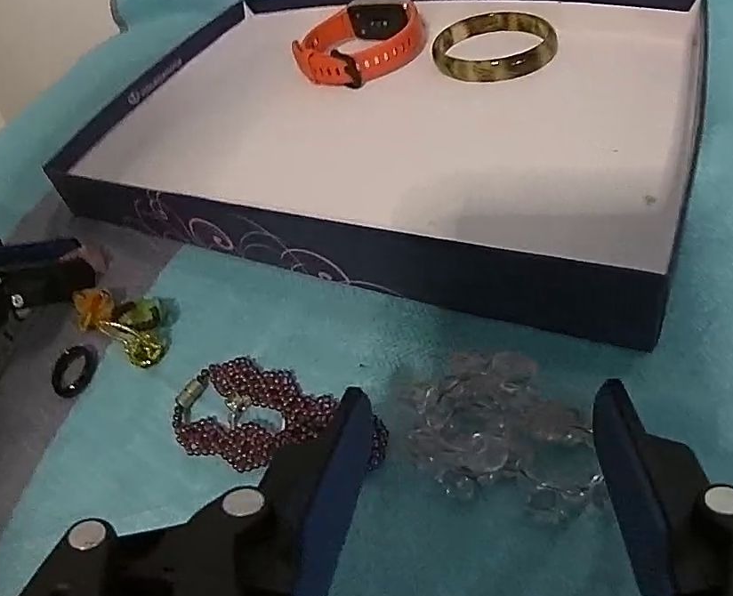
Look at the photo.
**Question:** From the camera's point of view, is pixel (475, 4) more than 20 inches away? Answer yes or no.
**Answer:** No

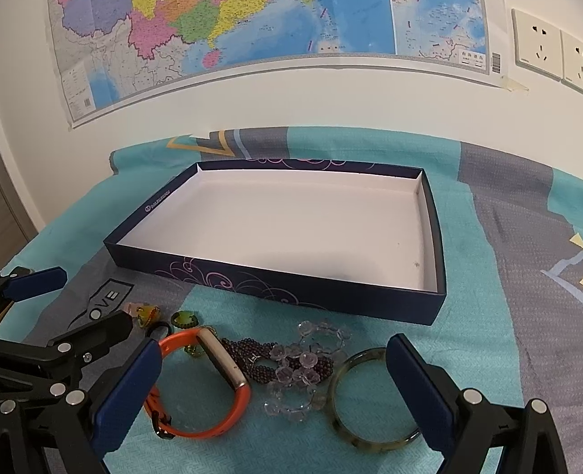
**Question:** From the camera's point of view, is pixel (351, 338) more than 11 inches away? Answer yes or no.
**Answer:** No

